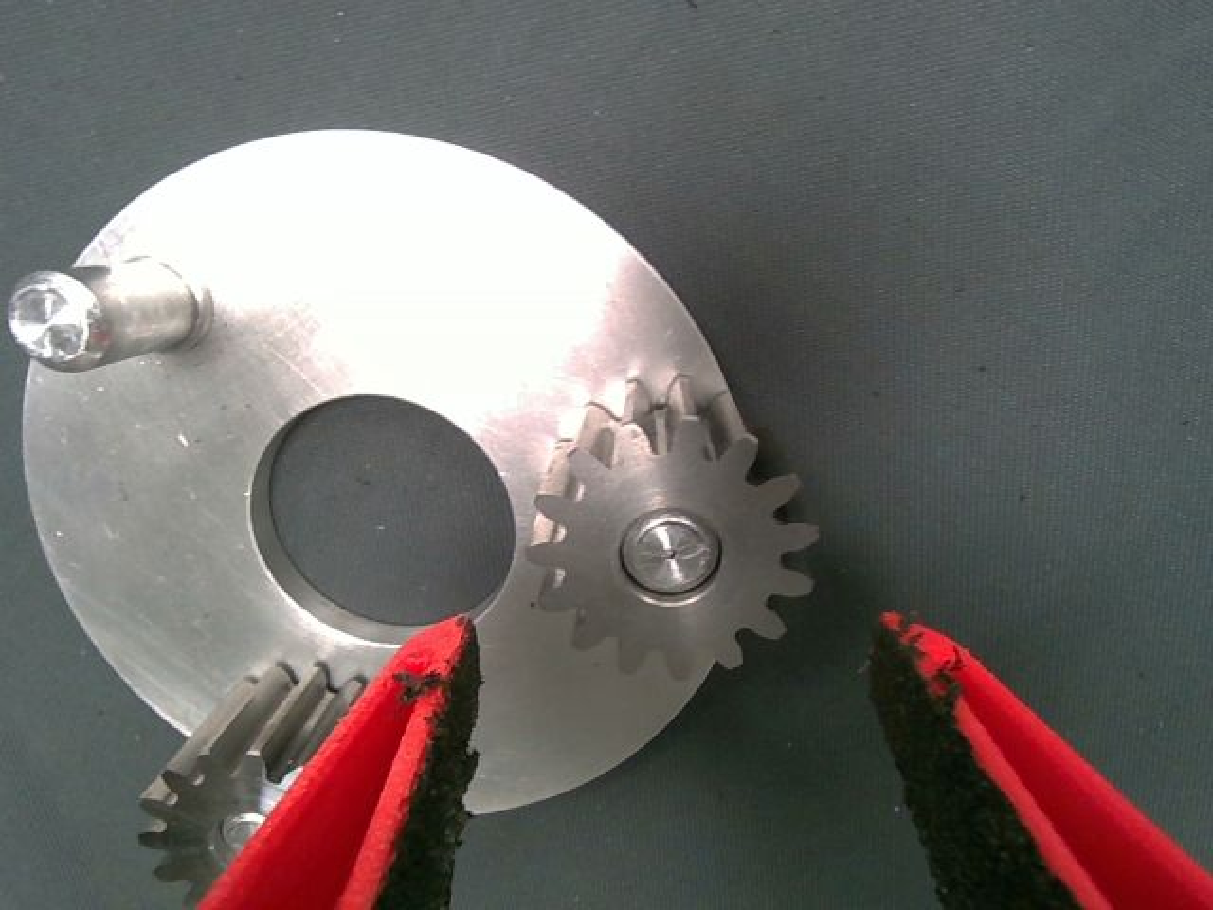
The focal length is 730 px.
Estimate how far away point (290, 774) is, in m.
0.126
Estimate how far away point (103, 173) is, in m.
0.124
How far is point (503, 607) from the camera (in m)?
0.141
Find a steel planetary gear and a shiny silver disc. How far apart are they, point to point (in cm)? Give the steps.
Steel planetary gear: at (664, 545), depth ≈ 10.8 cm
Shiny silver disc: at (372, 264), depth ≈ 12.0 cm
Gap across the image ≈ 6.5 cm
Depth gap = 12.0 − 10.8 = 1.2 cm
Distance = √(gap across the image² + depth gap²) = √(6.5² + 1.2²) = 6.6 cm
